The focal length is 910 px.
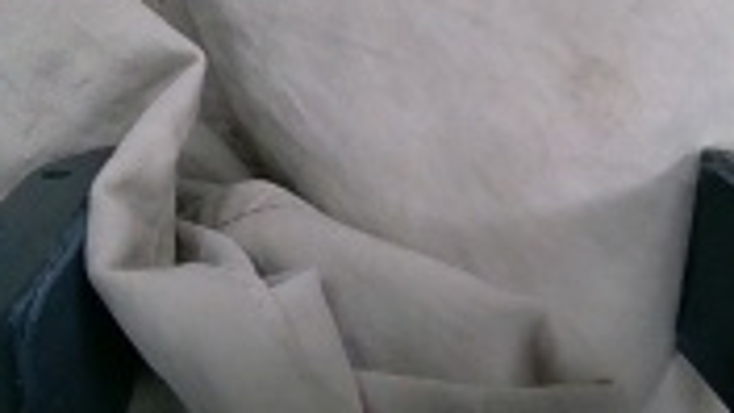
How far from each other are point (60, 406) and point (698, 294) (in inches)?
2.58

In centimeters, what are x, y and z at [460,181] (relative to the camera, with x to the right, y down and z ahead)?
(1.0, -0.3, 9.4)

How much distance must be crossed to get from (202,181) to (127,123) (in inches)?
0.42

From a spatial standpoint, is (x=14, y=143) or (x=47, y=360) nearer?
(x=47, y=360)

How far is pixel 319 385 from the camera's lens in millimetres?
84

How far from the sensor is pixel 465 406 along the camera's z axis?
0.274 feet

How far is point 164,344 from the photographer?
84mm

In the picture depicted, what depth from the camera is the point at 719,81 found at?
9.6cm

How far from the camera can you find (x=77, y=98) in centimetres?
10.3

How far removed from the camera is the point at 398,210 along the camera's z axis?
0.095 m

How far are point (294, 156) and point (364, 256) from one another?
0.014 meters

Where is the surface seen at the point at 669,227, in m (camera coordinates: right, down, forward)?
(0.032, 0.002, 0.098)

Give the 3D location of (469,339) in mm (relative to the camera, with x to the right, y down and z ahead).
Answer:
(10, 13, 91)

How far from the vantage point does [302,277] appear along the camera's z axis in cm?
9.1

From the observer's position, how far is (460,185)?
0.094 m

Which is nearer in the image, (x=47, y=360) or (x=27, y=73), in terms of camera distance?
(x=47, y=360)

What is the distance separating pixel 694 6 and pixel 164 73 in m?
0.057

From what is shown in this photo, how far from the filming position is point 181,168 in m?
0.105

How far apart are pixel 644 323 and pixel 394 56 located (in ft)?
0.130

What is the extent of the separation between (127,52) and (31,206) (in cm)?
2.3
